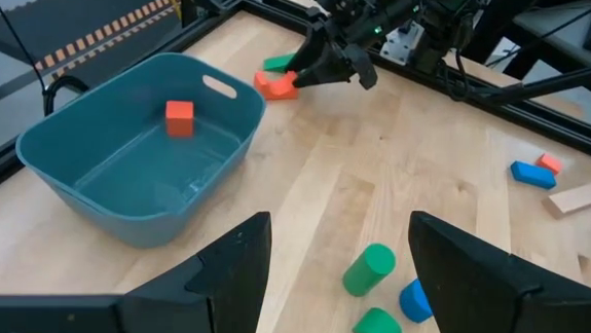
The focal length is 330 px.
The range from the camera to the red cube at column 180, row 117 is 15.4 inches.
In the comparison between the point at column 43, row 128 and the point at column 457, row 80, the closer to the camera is the point at column 43, row 128.
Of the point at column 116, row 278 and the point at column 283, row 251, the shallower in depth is the point at column 116, row 278.
